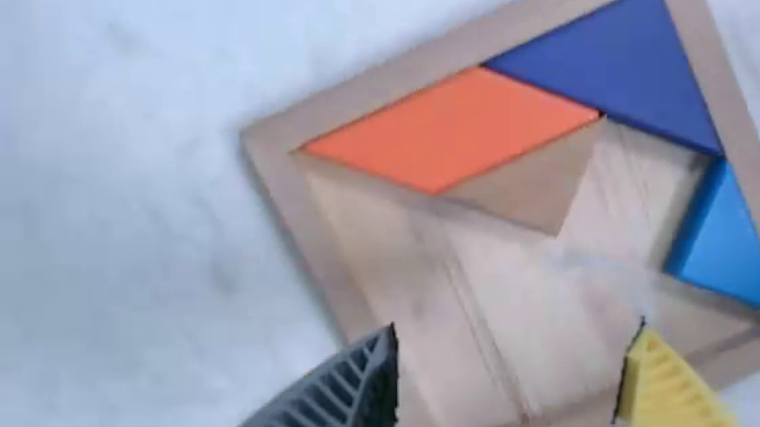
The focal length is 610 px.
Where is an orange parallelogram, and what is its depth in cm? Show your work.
Location: (454, 126)
Edge pixels: (431, 87), (472, 177)
Apparent span = sqrt((472 - 431)**2 + (177 - 87)**2) = 99 px
True span ~ 2.4 cm
Distance from the camera = focal length * true span / apparent span = 610 * 2.4 / 99 = 14.8 cm
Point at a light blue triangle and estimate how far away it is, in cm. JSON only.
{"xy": [725, 247], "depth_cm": 16.0}
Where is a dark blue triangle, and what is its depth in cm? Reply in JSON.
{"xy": [617, 65], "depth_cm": 15.1}
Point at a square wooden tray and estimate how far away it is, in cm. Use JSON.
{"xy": [278, 174], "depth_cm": 15.6}
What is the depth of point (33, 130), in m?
0.16
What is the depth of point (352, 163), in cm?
15.4
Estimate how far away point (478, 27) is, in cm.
14.9
